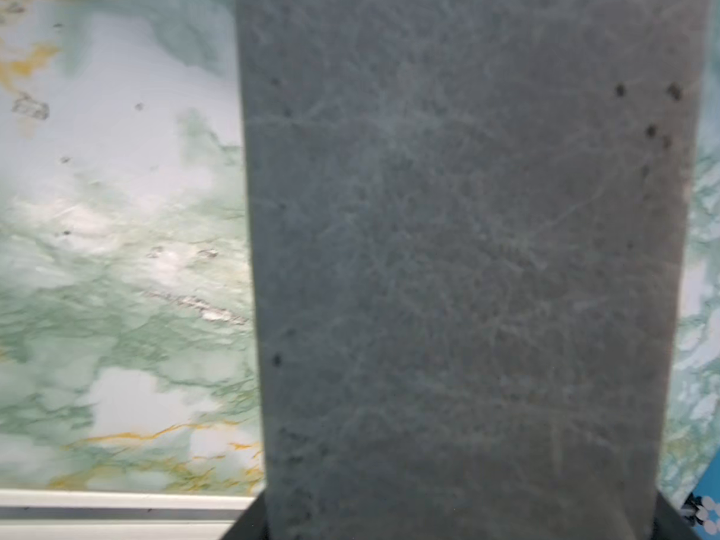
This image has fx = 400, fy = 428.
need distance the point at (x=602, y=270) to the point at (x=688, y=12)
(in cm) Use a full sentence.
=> The distance from the point at (x=602, y=270) to the point at (x=688, y=12) is 3.3 cm.
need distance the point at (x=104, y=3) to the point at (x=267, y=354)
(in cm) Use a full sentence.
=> The distance from the point at (x=104, y=3) to the point at (x=267, y=354) is 16.1 cm.
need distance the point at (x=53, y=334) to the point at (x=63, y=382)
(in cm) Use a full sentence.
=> The distance from the point at (x=53, y=334) to the point at (x=63, y=382) is 2.4 cm.
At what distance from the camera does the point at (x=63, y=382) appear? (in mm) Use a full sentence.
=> In this image, the depth of the point at (x=63, y=382) is roughly 218 mm.
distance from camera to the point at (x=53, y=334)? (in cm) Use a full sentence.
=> Looking through the camera, the point at (x=53, y=334) is about 20.8 cm away.
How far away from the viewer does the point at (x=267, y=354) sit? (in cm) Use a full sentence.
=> The range from the camera to the point at (x=267, y=354) is 6.6 cm.
